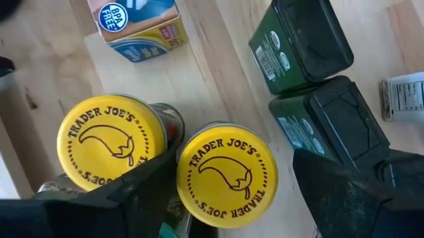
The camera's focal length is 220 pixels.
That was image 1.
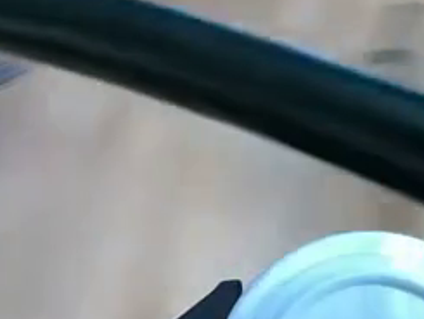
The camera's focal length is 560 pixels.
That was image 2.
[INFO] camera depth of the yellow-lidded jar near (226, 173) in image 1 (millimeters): 102
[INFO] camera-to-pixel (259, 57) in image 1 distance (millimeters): 188
